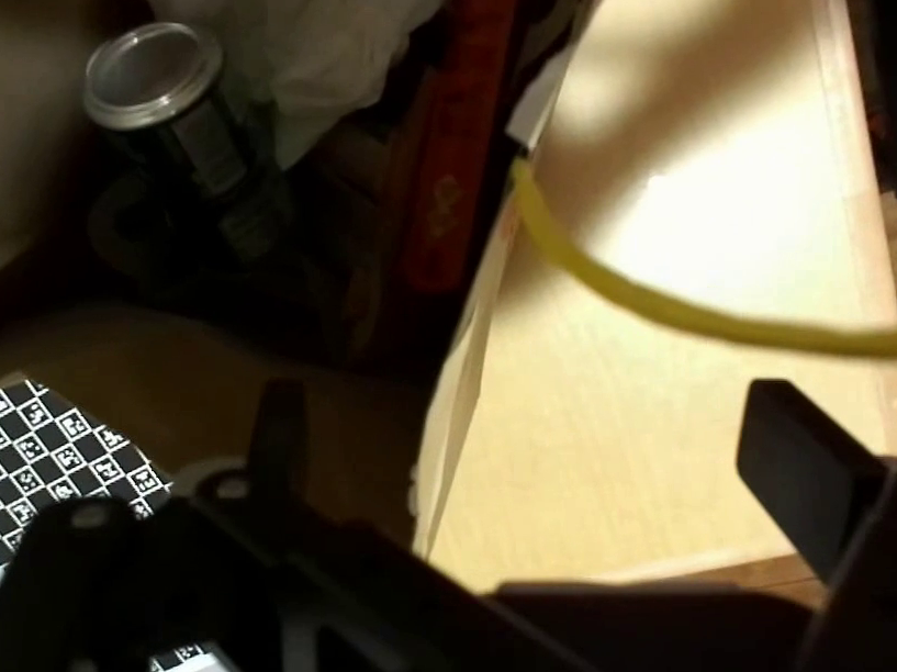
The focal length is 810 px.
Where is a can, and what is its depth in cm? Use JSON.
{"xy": [156, 102], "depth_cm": 28.7}
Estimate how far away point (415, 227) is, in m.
0.345
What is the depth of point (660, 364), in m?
0.557
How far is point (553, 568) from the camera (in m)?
0.610
